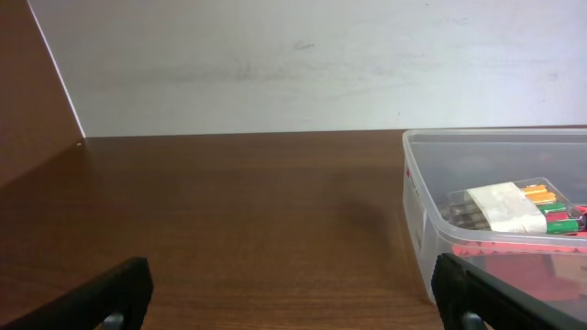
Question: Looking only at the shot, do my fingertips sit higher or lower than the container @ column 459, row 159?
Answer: lower

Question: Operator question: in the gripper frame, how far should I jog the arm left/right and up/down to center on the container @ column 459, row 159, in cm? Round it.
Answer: right by 20 centimeters; down by 8 centimeters

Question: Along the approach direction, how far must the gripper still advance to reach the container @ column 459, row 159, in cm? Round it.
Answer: around 26 centimeters

